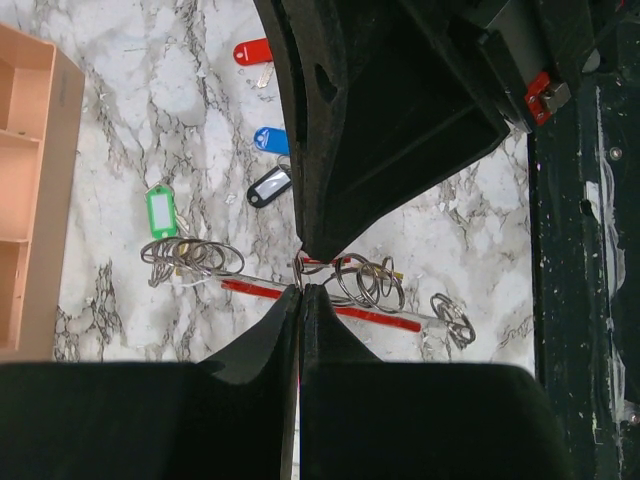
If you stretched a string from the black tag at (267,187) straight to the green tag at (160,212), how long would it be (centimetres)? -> Around 9.6 cm, point to point.
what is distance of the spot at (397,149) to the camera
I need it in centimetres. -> Looks like 11.9 cm.
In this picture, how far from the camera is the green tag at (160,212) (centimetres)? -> I'd estimate 34.1 cm.
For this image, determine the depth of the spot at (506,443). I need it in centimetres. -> I'd estimate 2.9 cm.
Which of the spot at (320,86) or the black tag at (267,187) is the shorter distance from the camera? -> Looks like the spot at (320,86).
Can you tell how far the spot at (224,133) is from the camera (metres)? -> It's 0.356 m away.
